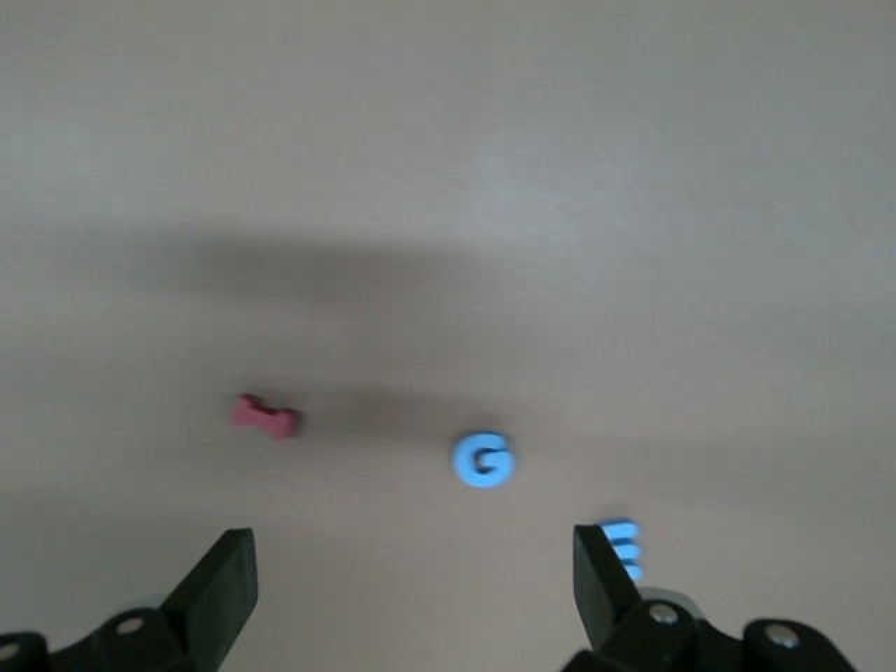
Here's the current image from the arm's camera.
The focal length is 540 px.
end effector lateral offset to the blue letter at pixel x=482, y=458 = right: 2.9 cm
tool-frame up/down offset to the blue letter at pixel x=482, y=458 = down: 2.3 cm
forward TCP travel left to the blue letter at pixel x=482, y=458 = 13.5 cm
